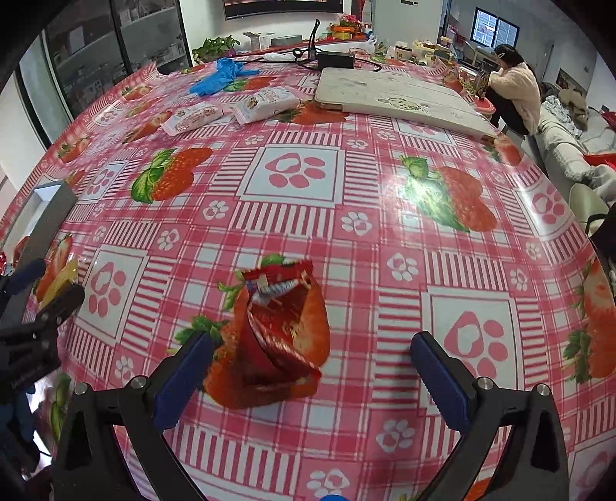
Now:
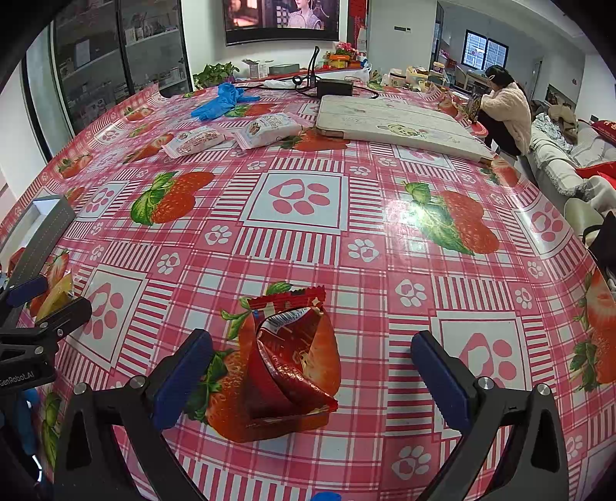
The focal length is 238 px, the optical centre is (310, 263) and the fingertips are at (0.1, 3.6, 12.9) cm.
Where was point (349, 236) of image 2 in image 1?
[343, 209]
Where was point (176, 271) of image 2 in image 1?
[175, 246]
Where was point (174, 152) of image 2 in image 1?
[172, 129]
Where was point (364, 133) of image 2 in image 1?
[364, 106]
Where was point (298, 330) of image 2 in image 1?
[288, 303]
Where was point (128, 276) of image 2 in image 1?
[130, 254]
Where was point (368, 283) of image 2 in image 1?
[360, 256]
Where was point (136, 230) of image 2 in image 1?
[136, 208]
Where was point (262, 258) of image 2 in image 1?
[258, 232]
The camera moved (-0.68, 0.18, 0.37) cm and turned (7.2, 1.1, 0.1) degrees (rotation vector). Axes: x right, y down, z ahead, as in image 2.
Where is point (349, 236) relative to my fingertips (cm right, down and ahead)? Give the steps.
Same point in image 1: (343, 209)
Lens distortion: small
Corrected for the turn = (343, 209) rotated by (-7.2, -1.1, -0.1) degrees = (338, 240)
Shift in x = 338 - 349 = -11 px
Pixels from centre = 338 - 310 = 28 px
Depth = (focal length · move right - pixels from centre · move ahead) / shift = (238 · (-0.68) - 28 · 0.37) / (-11) = (-161.84 - 10.36) / (-11) = -172.2 / (-11) = 15.7 cm
Right of the camera = (x - centre x) · depth / focal length = (349 - 310) · 15.7 / 238 = 2.6 cm
Down from the camera = (y - centre y) · depth / focal length = (236 - 263) · 15.7 / 238 = -1.8 cm
From the fingertips = (right, down, depth) - fingertips = (2.6, -1.8, 15.7) - (0.1, 3.6, 12.9) = (2.5, -5.4, 2.8) cm
Between the fingers? no
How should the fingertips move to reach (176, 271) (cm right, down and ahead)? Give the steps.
Same point in image 1: (175, 246)
Lens distortion: too large to triangulate
Estimated depth ≈ 13.8 cm
Right of the camera ≈ -8.8 cm
Down from the camera ≈ 0.5 cm
From the fingertips = (right, down, depth) - fingertips = (-8.8, 0.5, 13.8) - (0.1, 3.6, 12.9) = (-8.9, -3.1, 0.9) cm
Between the fingers? no
